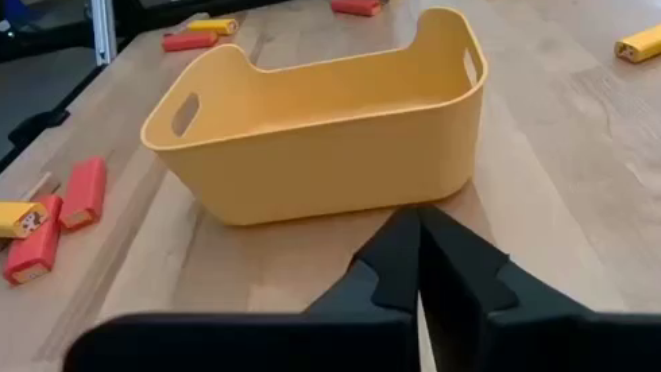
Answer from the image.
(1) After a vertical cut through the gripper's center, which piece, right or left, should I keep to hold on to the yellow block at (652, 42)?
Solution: right
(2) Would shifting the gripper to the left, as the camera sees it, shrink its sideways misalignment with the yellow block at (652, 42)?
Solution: no
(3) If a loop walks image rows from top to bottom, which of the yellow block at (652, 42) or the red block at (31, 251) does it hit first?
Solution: the yellow block
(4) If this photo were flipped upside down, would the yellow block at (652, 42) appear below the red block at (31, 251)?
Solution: yes
